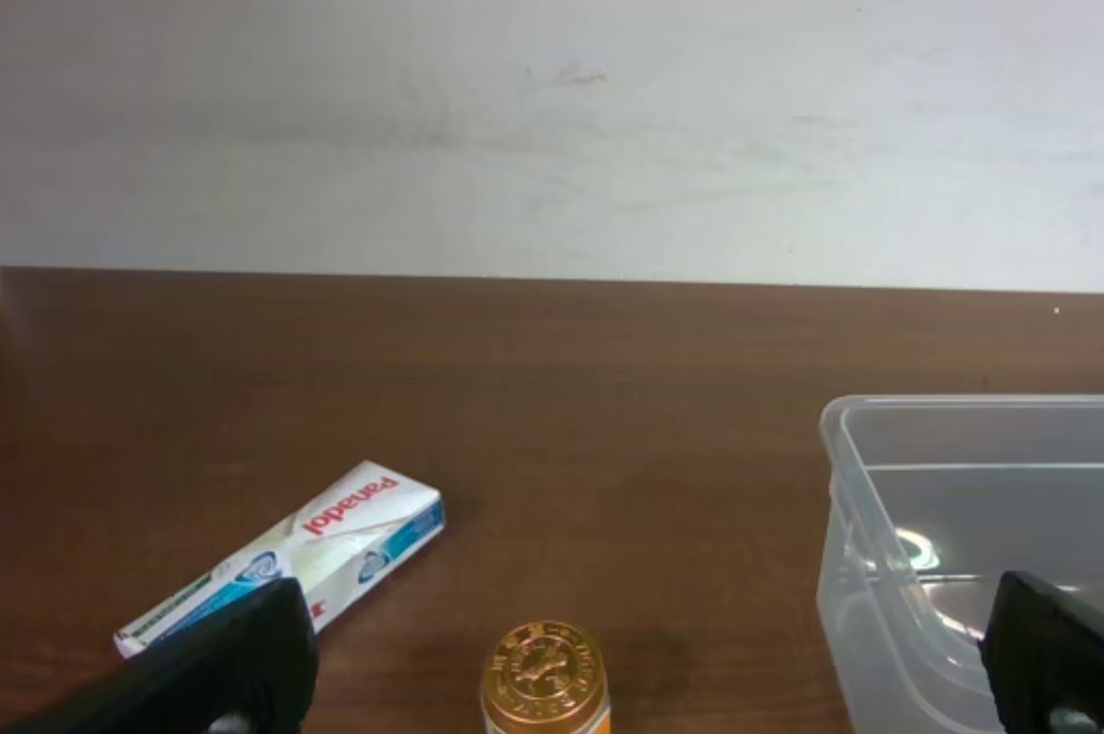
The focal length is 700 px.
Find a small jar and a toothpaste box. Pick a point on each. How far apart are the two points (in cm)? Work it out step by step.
Small jar: at (548, 709), depth ≈ 21.5 cm
Toothpaste box: at (366, 524), depth ≈ 31.1 cm
Offset across the image ≈ 10.3 cm
Depth offset = 31.1 − 21.5 = 9.6 cm
Straight-line distance = √(offset across the image² + depth offset²) = √(10.3² + 9.6²) = 14.1 cm
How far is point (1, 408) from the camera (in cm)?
42.6
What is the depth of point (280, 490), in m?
0.371
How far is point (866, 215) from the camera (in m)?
0.625
